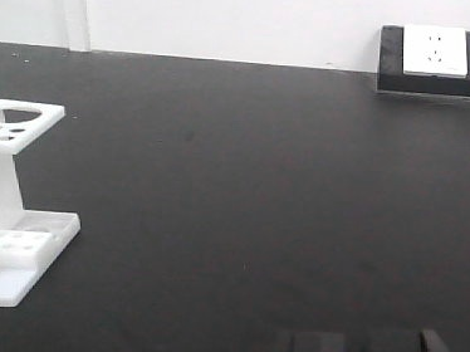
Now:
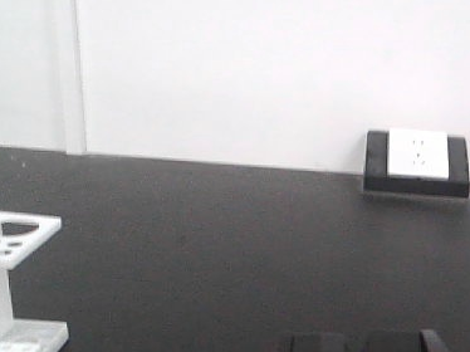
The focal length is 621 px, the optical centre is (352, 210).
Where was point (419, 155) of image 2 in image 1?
[435, 52]
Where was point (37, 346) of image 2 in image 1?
[48, 235]
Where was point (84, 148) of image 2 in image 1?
[88, 45]
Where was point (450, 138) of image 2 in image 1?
[469, 34]
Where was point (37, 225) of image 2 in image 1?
[40, 112]
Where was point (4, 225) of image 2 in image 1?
[6, 112]
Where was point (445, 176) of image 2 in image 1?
[463, 74]
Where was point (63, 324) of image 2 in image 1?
[74, 215]
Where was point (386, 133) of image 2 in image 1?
[401, 29]
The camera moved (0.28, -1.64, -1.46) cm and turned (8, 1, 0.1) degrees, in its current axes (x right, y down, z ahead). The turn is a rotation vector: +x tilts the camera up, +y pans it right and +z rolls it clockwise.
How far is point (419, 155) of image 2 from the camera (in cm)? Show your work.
In image 1: (435, 52)
Lens distortion: small
With the camera's turn undone = (435, 52) rotated by (-8, -1, -0.1) degrees = (422, 142)
Shift in y = 142 - 155 = -13 px
Pixels from centre = 142 - 210 = -68 px
Depth = (focal length * move down - pixels from centre * move ahead) / shift = (621 * (-1.64) - (-68) * (-1.46)) / (-13) = (-1018.44 - 99.28) / (-13) = -1117.72 / (-13) = 86.0 cm
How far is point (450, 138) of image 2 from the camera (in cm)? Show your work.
In image 1: (469, 34)
Lens distortion: small
With the camera's turn undone = (469, 34) rotated by (-8, -1, -0.1) degrees = (454, 125)
Shift in y = 125 - 138 = -13 px
Pixels from centre = 125 - 210 = -85 px
Depth = (focal length * move down - pixels from centre * move ahead) / shift = (621 * (-1.64) - (-85) * (-1.46)) / (-13) = (-1018.44 - 124.1) / (-13) = -1142.54 / (-13) = 87.9 cm
